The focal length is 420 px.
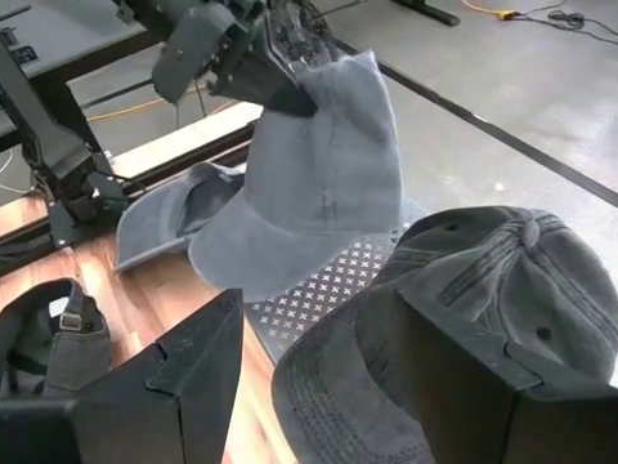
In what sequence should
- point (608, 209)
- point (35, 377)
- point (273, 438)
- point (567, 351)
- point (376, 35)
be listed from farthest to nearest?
point (376, 35) → point (608, 209) → point (35, 377) → point (273, 438) → point (567, 351)

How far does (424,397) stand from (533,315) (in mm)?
212

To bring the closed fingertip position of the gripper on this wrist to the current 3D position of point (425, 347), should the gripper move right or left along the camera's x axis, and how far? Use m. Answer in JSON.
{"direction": "right", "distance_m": 0.020}

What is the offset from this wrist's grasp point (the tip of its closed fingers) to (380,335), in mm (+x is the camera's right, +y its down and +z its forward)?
(45, 53, 181)

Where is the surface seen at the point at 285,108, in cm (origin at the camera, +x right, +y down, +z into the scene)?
(-1.9, -9.3, 31.4)

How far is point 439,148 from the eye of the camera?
205.0cm

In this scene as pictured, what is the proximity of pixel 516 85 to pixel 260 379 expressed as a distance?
95.08 inches

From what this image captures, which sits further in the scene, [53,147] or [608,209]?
[608,209]

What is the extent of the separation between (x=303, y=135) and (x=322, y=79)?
4.6cm

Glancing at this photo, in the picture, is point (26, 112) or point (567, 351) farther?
point (26, 112)

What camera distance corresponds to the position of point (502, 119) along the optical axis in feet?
7.075

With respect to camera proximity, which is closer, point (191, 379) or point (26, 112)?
point (191, 379)

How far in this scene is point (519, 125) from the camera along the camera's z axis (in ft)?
6.928

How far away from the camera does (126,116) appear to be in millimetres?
2546

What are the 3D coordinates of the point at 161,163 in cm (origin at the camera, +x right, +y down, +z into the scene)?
(-28.1, -13.1, 77.3)

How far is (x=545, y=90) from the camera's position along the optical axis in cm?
228.8

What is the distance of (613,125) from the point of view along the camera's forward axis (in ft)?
6.701

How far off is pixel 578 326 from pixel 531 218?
0.072 metres

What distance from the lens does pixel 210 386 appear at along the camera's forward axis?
7.2 centimetres

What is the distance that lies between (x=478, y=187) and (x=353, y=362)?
1731 millimetres

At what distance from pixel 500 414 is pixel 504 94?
257.5 cm

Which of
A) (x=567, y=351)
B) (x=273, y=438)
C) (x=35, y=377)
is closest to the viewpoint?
(x=567, y=351)

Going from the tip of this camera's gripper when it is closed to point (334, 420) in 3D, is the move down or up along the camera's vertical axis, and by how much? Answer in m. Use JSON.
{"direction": "down", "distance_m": 0.107}

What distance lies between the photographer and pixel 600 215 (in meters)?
1.686

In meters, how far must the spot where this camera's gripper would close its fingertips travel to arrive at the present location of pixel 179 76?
0.171

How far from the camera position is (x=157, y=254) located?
2.029ft

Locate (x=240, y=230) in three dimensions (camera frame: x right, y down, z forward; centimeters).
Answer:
(-6.5, -0.2, 38.5)
